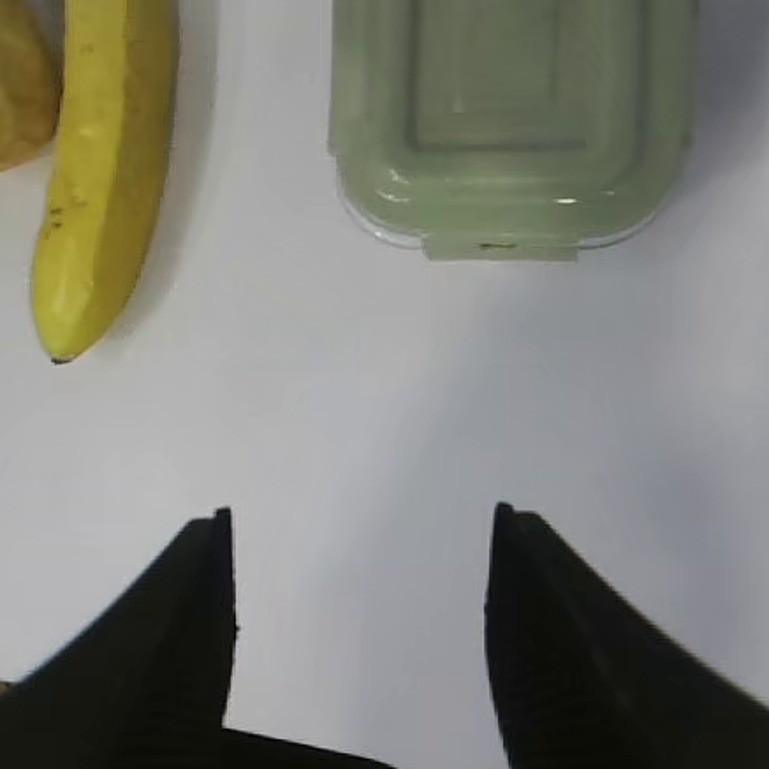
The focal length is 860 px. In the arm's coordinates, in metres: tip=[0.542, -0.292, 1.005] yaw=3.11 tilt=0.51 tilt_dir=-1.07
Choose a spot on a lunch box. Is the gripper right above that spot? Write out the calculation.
Lunch box: pixel (512, 115)
Going straight down, the gripper lands at: (492, 464)
Error right in the image ~ 0.012 m
Error up in the image ~ 0.104 m
Image right, in the arm's axes = (cos(yaw), sin(yaw)) = (cos(3.11), sin(3.11)) = (-1.000, 0.032)
Image up, in the arm's axes = (-sin(yaw), cos(yaw)) = (-0.032, -1.000)
Move = error right * image right + error up * image up = 0.012 * (-1.000, 0.032) + 0.104 * (-0.032, -1.000) = (-0.015, -0.104) m
Goal = tip + move = (0.542, -0.292) + (-0.015, -0.104) = (0.527, -0.396) m
Length of the move = sqrt((-0.015)**2 + (-0.104)**2) = 0.105 m
Lined up (within 0.02 m)? 0.105 >= 0.02, so no
